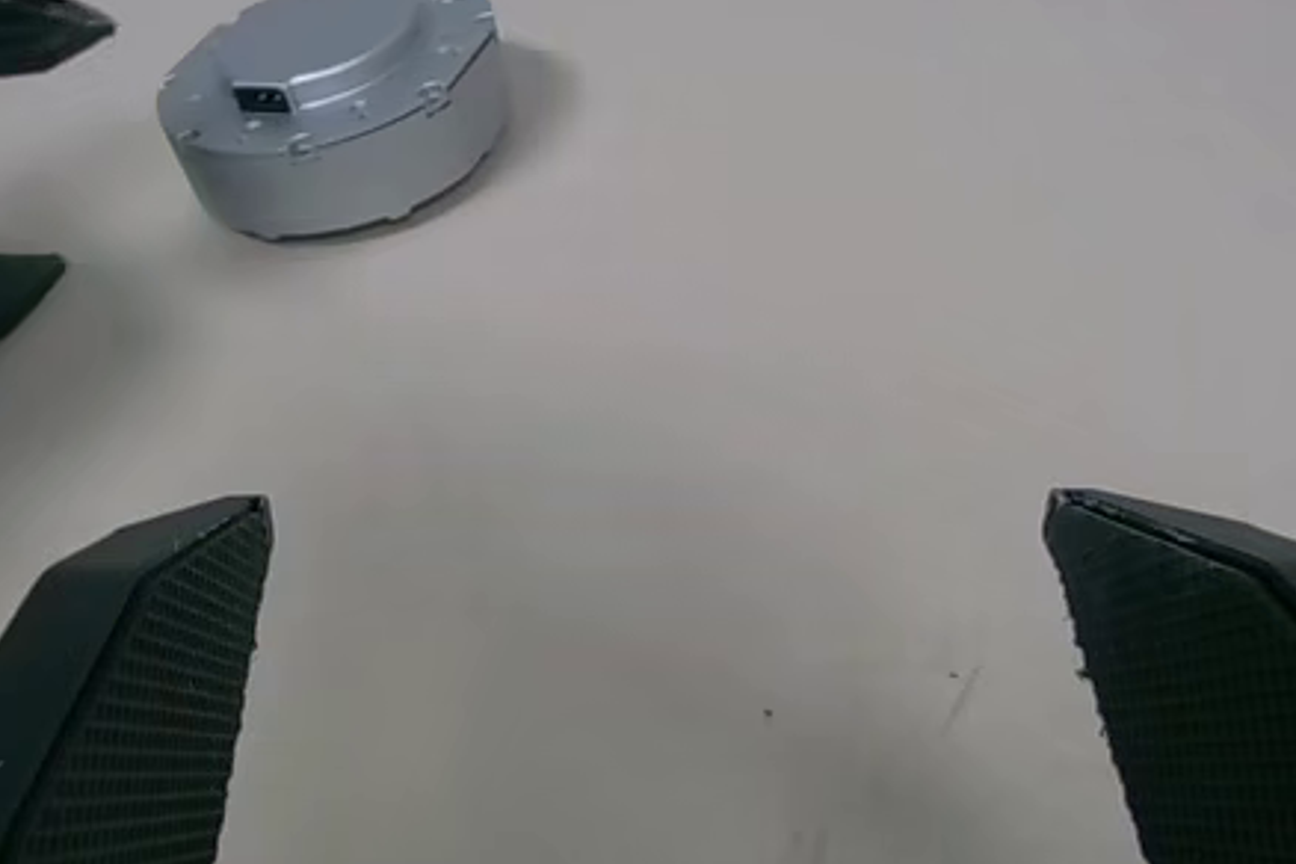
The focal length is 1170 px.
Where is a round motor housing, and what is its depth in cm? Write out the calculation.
Position in the image: (344, 102)
Edges: (171, 140), (500, 67)
Apparent size = √((500 − 171)² + (140 − 67)²) = 337 px
Real size ≈ 8.5 cm
Distance from the camera = focal length × real size ÷ apparent size = 1170 × 8.5 ÷ 337 = 29.5 cm
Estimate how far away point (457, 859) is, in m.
0.171
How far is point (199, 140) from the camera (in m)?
0.290
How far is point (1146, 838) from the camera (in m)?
0.087
